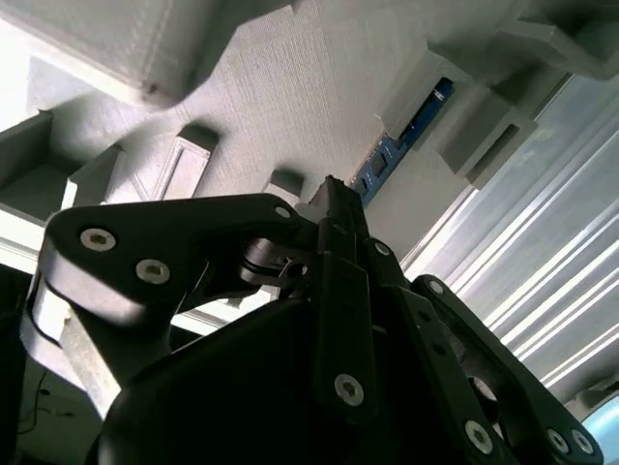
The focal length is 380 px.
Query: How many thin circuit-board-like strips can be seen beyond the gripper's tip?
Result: One
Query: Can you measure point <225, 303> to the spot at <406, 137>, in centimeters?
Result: 16.0 cm.
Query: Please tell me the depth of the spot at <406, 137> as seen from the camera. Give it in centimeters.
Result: 15.9 cm.
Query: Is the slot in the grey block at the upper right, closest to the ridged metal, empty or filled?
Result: Empty
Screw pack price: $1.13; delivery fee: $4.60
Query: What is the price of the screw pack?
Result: The screw pack costs $1.13.
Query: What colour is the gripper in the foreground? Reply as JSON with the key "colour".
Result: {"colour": "black"}
